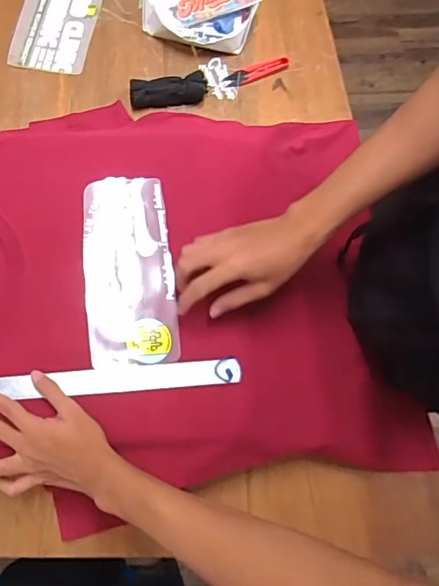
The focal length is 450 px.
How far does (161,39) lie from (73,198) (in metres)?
0.403

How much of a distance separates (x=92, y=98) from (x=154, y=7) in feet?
0.767

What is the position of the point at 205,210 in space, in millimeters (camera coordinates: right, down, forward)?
(-29, -120, 647)

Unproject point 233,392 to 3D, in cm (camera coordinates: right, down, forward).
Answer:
(0.3, 10.6, 55.7)

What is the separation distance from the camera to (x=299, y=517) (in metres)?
0.619

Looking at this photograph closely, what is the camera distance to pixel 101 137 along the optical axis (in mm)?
604

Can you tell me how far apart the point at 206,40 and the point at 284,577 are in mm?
768

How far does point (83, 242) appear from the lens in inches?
21.82

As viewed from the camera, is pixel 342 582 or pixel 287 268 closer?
pixel 342 582

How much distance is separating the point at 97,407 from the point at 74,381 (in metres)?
0.039

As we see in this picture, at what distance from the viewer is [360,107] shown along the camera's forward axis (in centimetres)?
180.9

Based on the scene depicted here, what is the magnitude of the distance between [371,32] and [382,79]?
234 mm

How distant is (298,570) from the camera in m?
0.395

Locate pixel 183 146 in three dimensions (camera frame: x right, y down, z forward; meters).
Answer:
(-0.056, -0.204, 0.613)

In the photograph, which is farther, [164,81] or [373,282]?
[164,81]

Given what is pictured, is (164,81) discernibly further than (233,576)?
Yes

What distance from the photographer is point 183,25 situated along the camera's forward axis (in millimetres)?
775

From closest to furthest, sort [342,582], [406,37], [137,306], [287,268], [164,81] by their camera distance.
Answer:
[342,582] < [287,268] < [137,306] < [164,81] < [406,37]

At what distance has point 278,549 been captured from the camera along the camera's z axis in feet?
1.346

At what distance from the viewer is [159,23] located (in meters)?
0.753

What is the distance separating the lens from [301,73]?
82.4 cm

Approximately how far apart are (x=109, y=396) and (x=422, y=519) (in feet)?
1.320

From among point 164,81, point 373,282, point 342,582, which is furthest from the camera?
point 164,81
